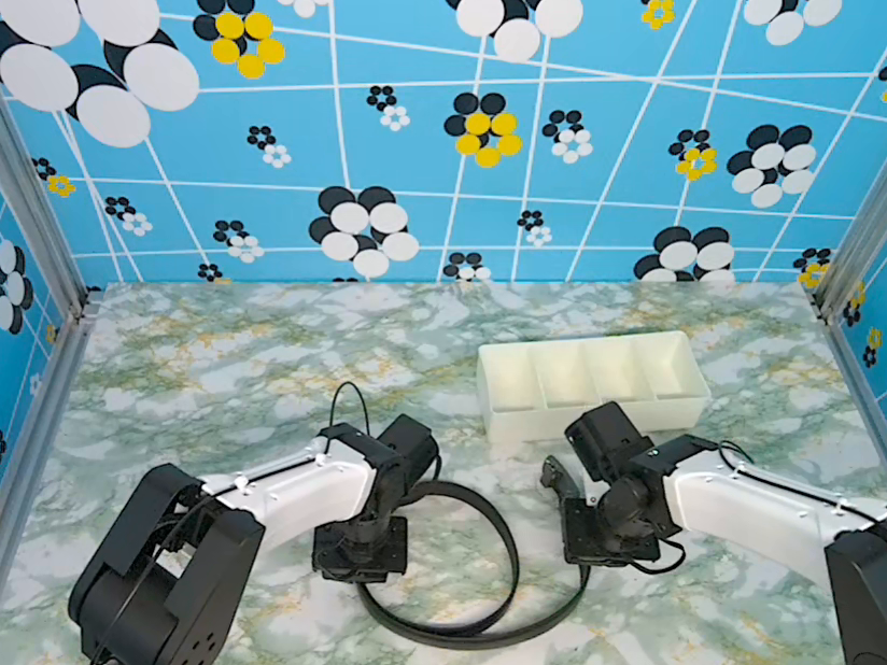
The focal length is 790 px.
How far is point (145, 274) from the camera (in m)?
1.243
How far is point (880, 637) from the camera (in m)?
0.484
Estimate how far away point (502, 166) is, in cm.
108.6
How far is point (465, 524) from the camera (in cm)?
98.4
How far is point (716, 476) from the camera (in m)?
0.640
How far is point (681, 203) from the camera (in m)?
1.140
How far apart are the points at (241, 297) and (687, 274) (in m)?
0.700
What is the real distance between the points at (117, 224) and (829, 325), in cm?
111.1
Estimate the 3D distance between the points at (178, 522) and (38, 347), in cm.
74.4
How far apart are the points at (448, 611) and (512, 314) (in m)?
0.486
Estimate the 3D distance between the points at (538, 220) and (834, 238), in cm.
44.4
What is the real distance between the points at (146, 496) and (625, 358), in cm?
77.0
